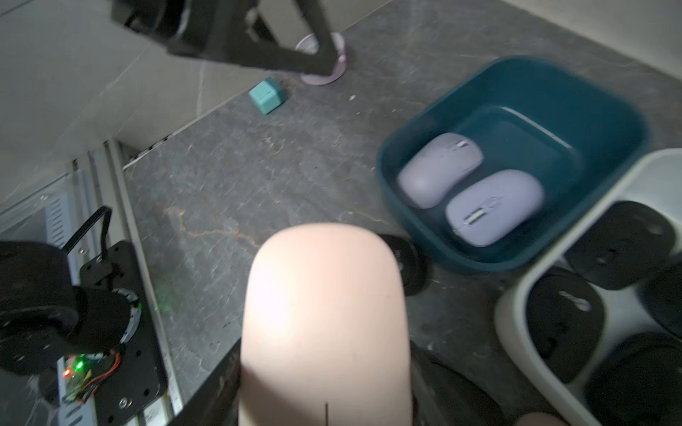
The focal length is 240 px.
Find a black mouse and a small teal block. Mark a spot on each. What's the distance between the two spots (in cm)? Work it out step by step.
Black mouse: pixel (564, 306), depth ≈ 20.3 cm
Small teal block: pixel (266, 95), depth ≈ 38.4 cm
Offset across the image ≈ 39.2 cm
Depth offset = 38.4 − 20.3 = 18.1 cm
Straight-line distance = √(offset across the image² + depth offset²) = √(39.2² + 18.1²) = 43.2 cm
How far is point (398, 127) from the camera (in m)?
0.35
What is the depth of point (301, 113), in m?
0.39
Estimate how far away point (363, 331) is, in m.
0.08
